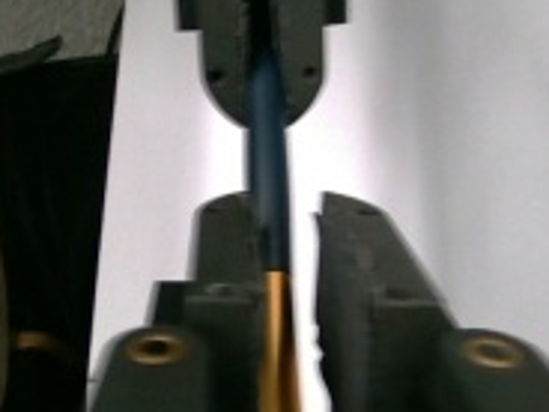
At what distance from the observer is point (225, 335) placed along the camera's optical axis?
0.070m

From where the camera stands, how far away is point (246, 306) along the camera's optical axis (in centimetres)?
7.1

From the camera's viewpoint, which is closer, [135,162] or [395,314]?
[395,314]

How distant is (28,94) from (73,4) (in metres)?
0.718

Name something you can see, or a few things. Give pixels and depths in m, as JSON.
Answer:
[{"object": "brush", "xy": [273, 177], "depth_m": 0.099}]

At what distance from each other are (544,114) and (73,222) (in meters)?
0.257

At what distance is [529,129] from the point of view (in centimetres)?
24.1

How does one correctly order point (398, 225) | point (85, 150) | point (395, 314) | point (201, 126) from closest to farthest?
point (395, 314)
point (398, 225)
point (201, 126)
point (85, 150)

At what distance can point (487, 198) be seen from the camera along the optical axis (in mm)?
234

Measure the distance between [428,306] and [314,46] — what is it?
0.067 meters

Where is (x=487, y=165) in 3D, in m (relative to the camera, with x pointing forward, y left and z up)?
(0.238, -0.075, 0.014)

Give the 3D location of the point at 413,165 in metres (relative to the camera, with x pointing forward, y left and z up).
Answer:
(0.241, -0.050, 0.015)

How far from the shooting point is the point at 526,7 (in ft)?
0.850

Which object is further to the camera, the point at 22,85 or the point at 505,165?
the point at 22,85

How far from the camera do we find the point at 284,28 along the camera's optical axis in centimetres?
12.5

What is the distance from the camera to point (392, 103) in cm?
25.0

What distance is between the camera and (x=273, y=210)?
97 mm

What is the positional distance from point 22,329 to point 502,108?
0.887ft
